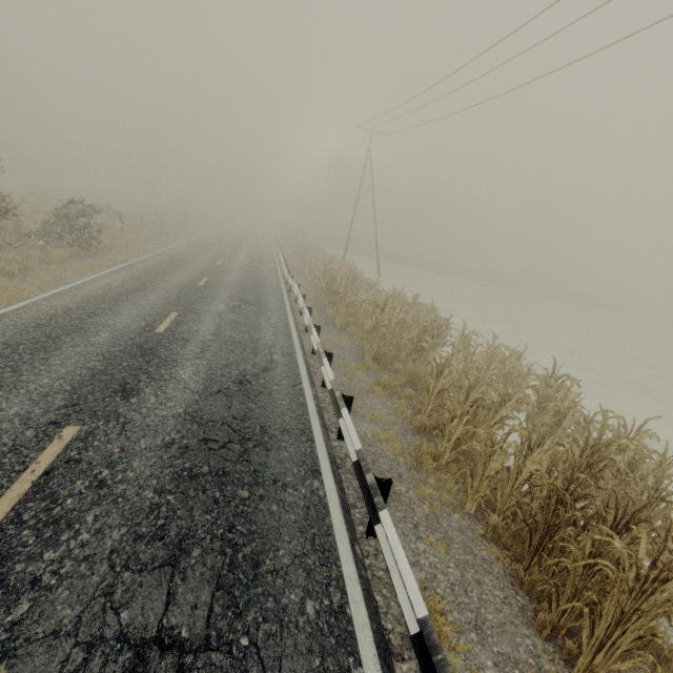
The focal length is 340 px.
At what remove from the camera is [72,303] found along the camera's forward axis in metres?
9.44

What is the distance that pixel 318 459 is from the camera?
212 inches

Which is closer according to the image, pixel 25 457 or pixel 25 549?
pixel 25 549

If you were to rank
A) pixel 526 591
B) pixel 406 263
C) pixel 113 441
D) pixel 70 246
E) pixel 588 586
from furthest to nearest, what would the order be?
1. pixel 406 263
2. pixel 70 246
3. pixel 113 441
4. pixel 526 591
5. pixel 588 586

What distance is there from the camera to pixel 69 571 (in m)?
3.07

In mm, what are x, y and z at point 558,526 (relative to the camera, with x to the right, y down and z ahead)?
(2708, 2311, 4098)

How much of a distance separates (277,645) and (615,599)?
10.1ft

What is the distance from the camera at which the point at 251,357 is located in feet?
27.6

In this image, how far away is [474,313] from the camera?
2678cm

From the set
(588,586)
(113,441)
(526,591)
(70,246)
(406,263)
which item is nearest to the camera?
(588,586)

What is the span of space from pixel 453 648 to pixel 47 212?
25737 mm

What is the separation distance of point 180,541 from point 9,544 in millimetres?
1497

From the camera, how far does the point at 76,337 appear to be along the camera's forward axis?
7.46 metres

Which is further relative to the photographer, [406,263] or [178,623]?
[406,263]

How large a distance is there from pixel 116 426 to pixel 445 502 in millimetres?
5113

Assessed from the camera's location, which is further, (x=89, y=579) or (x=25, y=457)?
(x=25, y=457)

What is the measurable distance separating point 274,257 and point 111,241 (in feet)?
40.6

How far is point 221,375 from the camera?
23.4 ft

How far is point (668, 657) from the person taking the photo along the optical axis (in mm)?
3484

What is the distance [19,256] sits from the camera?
12.2m
